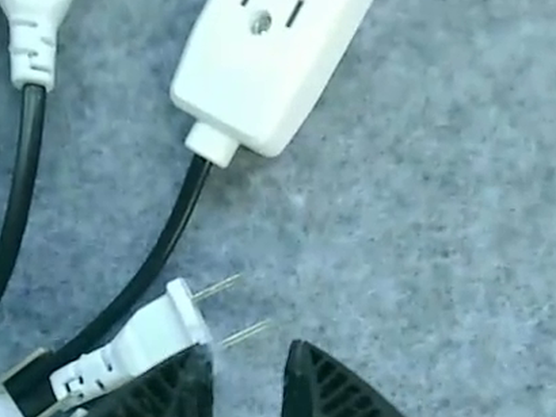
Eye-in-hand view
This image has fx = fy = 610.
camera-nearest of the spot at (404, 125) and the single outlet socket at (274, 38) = single outlet socket at (274, 38)
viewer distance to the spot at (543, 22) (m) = 0.161
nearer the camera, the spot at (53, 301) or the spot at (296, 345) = spot at (296, 345)
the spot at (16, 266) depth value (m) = 0.146
